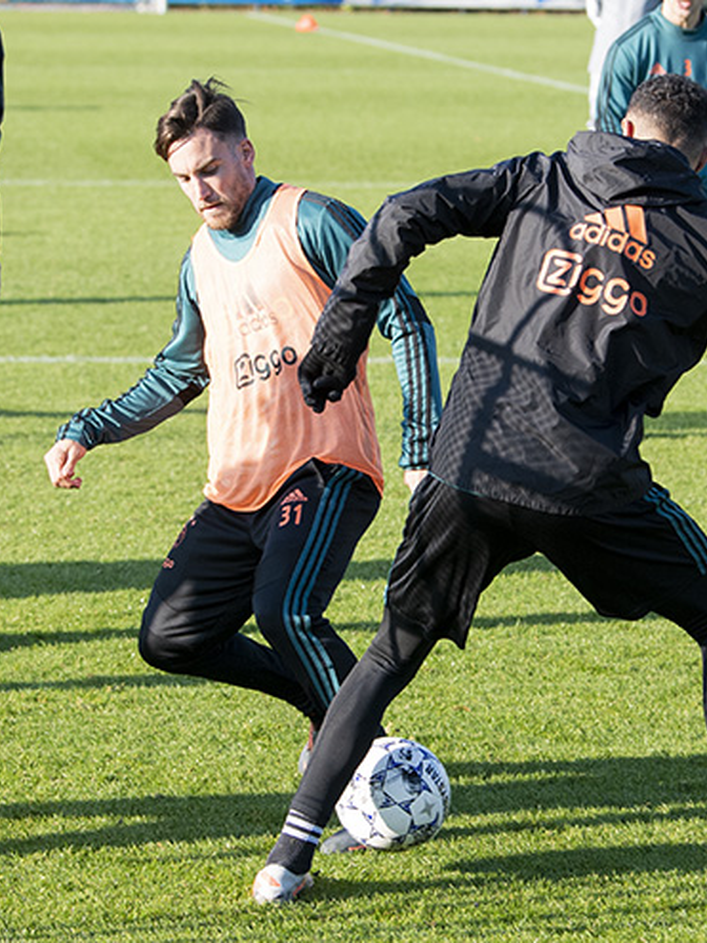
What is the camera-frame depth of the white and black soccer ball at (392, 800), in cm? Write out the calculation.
Opposite edges: (424, 746), (367, 847)
True span parallel to the image plane ≈ 27.7 cm
Apparent span = sqrt((424 - 367)^2 + (847 - 746)^2) = 116 px
Focal length ≈ 3800 px
Depth = focal length * true span / apparent span = 3800 * 27.7 / 116 = 907.4 cm
